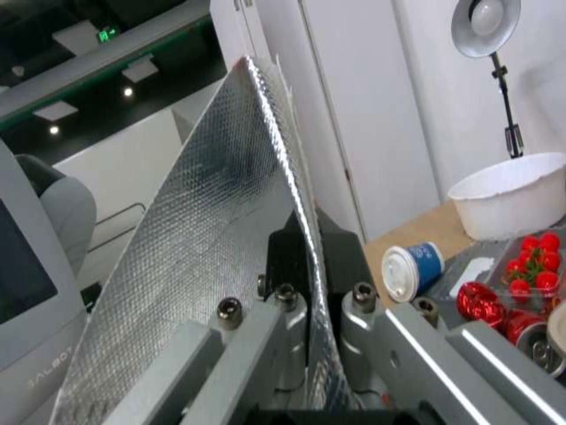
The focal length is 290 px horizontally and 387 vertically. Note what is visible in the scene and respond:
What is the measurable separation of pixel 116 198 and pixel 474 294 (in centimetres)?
336.1

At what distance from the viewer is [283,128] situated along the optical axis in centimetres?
11.8

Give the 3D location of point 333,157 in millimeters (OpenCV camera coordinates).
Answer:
(239, -204, 1339)

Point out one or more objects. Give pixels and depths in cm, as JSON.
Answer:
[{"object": "foil-lined wall", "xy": [194, 236], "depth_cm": 16.5}]

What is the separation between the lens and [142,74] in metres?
4.984

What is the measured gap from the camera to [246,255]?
17.3 cm

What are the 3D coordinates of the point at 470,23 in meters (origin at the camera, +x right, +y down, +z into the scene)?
(0.414, -0.317, 0.624)

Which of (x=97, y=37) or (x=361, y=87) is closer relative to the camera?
(x=361, y=87)

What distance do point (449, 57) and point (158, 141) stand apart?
2.867 metres

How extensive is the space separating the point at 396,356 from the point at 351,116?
128.7 centimetres

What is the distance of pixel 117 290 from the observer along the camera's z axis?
0.153 meters

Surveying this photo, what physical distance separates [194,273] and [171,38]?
13.969 feet

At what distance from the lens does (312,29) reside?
4.035 feet

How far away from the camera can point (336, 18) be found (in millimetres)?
1233

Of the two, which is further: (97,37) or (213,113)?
(97,37)

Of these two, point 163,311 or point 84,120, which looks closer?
point 163,311

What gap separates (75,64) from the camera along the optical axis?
3602mm

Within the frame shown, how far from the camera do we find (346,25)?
1.239 m
